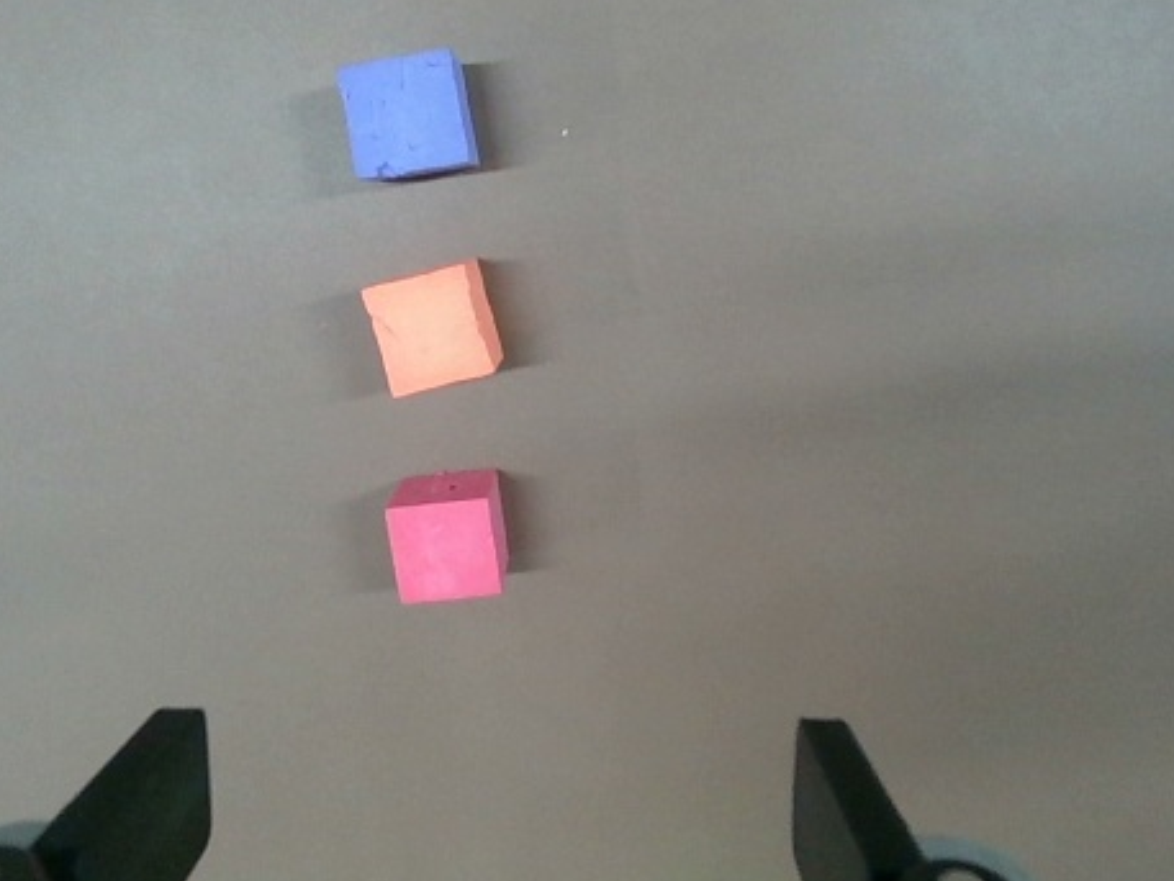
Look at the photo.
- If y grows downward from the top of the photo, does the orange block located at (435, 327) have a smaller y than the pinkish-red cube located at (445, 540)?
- yes
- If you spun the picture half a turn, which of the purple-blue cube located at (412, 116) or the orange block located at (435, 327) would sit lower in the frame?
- the purple-blue cube
